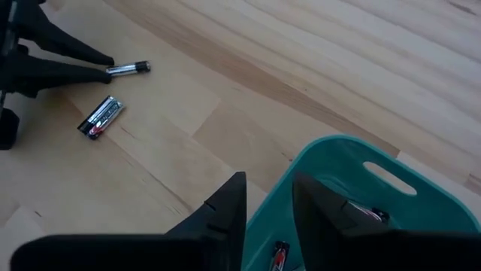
Left or right of the gripper: the teal tray located at <339, 150>?
right
Question for the scene: gripper goes 0.071 metres ahead in its facing direction — is the teal tray located at <339, 150> still beyond it?
no
